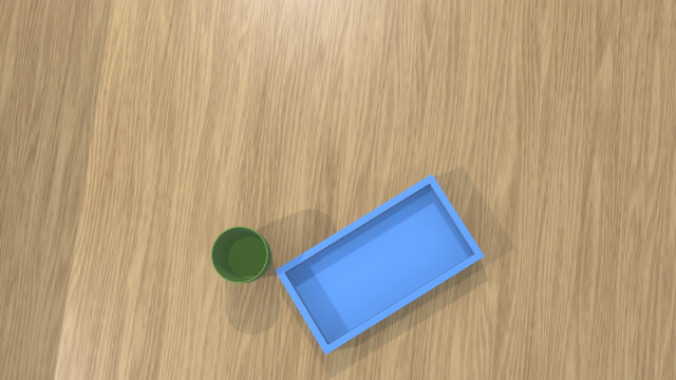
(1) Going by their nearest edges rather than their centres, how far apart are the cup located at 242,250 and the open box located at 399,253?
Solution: 0.7 cm
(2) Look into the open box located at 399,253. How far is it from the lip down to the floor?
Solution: 2.5 cm
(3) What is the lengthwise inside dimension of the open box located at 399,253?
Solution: 16.7 cm
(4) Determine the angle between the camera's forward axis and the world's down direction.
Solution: 8°
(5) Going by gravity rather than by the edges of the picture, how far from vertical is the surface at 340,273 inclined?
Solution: 90°
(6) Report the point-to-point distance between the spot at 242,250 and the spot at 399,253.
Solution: 15.9 cm
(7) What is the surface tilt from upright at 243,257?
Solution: 90°
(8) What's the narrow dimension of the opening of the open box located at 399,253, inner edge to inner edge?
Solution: 8.2 cm
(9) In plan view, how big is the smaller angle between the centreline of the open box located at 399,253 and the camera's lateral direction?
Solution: 31°
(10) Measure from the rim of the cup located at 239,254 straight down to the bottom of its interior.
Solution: 6.1 cm
